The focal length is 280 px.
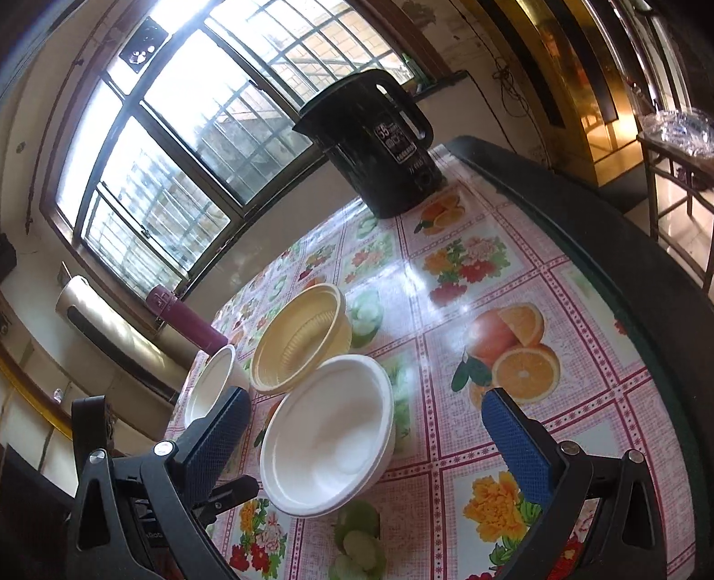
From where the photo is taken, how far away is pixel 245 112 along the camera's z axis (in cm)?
123.7

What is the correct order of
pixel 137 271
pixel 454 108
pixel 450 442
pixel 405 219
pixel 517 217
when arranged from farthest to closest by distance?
pixel 137 271
pixel 454 108
pixel 405 219
pixel 517 217
pixel 450 442

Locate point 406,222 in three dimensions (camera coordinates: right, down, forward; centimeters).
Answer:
(7.6, -10.5, 42.1)

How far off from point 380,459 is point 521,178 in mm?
350

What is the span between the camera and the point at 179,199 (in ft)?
4.696

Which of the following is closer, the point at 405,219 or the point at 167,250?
the point at 405,219

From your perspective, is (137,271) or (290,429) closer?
(290,429)

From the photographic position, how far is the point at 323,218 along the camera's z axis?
1368mm

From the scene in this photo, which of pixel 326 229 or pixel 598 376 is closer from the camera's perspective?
pixel 598 376

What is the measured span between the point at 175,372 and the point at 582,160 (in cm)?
289.2

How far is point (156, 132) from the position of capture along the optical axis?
1123 mm

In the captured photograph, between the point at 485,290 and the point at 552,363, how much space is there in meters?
0.097

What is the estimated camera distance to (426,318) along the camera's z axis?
0.837 ft

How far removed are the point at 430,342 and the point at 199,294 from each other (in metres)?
1.822

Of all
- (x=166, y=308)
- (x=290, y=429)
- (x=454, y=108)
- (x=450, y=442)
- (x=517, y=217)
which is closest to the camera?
(x=450, y=442)

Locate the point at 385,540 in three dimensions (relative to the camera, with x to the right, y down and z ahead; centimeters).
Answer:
(1.7, 16.3, 12.6)

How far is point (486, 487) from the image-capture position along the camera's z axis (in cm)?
11.8

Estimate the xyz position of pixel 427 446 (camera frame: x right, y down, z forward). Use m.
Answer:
(0.048, 0.107, 0.165)

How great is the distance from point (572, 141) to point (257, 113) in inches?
62.63

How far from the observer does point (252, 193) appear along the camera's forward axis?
4.947 feet

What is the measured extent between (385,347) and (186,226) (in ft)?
5.813

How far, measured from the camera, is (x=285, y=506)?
139mm

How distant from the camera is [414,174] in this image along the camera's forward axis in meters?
0.416
